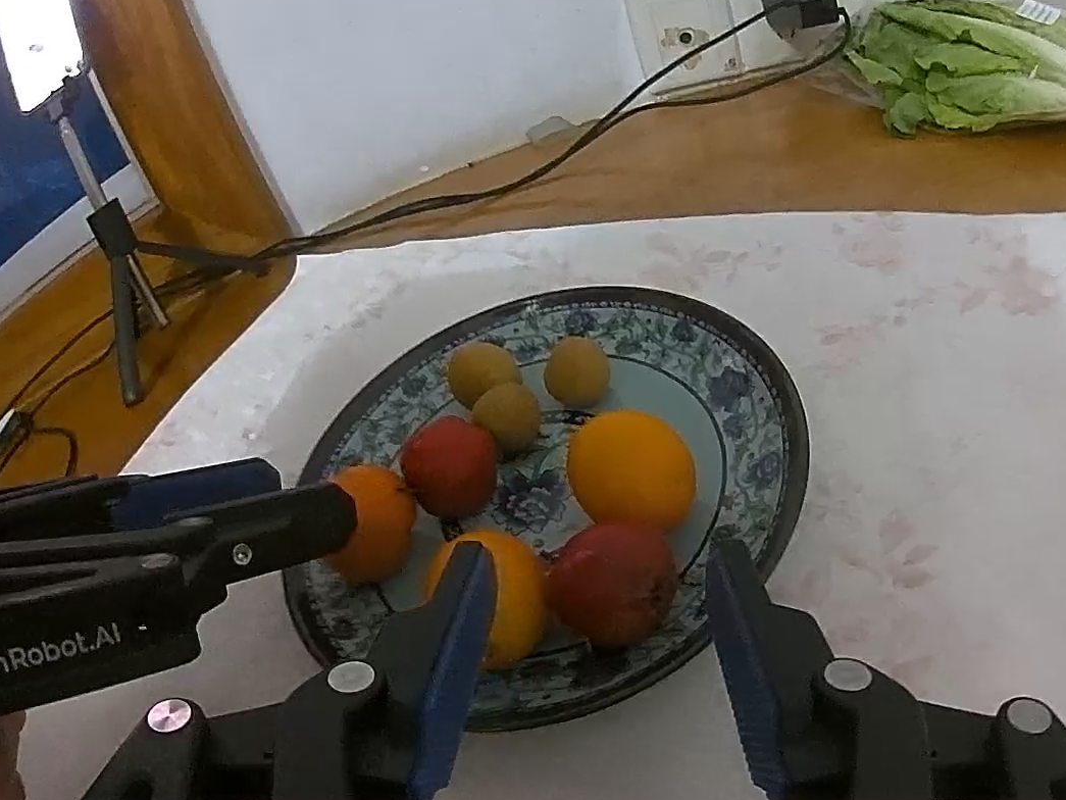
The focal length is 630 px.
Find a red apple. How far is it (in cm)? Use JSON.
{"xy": [613, 585], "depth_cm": 13.9}
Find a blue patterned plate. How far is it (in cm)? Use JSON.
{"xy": [756, 373], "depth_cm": 20.0}
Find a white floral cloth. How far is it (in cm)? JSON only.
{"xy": [1062, 529], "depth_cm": 13.9}
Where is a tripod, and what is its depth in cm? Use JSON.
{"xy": [112, 239], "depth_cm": 36.8}
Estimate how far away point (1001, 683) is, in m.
0.118
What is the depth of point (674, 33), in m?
0.466
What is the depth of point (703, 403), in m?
0.209
